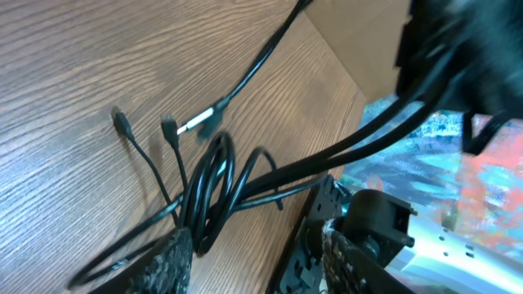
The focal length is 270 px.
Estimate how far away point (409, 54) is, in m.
0.162
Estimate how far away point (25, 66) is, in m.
0.272
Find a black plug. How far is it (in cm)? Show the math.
Position in the image: (122, 126)
Opposite edges: (113, 108), (129, 139)
Span in the image = sqrt((129 - 113)**2 + (139 - 108)**2) = 35 px
True span ~ 4.3 cm
Distance from the camera = focal length * true span / span in the image = 270 * 4.3 / 35 = 33.2 cm
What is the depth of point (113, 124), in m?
0.309
